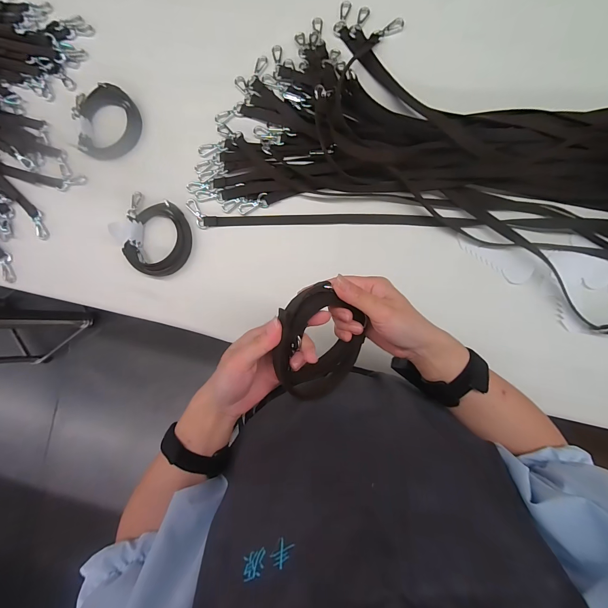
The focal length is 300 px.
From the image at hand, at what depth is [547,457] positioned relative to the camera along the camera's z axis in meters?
0.296

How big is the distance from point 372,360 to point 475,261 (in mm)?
227

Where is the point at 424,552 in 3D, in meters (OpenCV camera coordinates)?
(0.077, 0.159, 0.191)

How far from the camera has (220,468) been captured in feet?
1.087

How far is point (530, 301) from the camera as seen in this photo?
1.523ft

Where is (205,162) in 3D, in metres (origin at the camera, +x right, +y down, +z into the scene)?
(-0.168, -0.242, 0.510)

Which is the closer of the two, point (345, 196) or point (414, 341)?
point (414, 341)

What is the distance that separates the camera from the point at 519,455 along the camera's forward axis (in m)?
0.305

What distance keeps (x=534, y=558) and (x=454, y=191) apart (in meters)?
0.454

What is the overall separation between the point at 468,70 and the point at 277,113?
2.380 feet

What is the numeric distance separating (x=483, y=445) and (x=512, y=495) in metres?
0.050

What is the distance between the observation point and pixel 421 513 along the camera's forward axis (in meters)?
0.213

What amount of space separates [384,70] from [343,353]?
46.3cm

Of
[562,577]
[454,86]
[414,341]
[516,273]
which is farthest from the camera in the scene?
[454,86]

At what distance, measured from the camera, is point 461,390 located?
1.040ft

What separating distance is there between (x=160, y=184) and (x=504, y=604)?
2.073ft

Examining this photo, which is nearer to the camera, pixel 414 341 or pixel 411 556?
pixel 411 556

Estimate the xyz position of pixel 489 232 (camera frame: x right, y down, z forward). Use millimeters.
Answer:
(286, -110, 460)

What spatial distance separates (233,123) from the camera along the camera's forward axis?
0.507m

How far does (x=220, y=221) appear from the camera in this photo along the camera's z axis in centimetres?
50.6

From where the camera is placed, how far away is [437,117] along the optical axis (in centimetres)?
42.1

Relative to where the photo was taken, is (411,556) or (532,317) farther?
(532,317)

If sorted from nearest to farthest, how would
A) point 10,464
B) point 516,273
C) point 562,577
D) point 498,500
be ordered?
point 562,577, point 498,500, point 516,273, point 10,464
